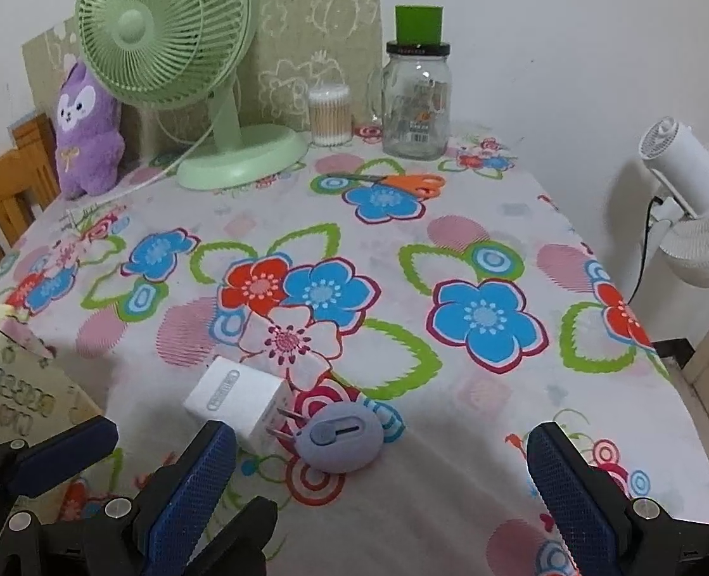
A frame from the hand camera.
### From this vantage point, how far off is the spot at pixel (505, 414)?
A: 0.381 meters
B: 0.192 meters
B

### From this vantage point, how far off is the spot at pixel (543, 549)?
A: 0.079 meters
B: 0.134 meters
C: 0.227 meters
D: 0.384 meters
B

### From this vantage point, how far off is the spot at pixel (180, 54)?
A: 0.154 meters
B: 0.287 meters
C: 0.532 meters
B

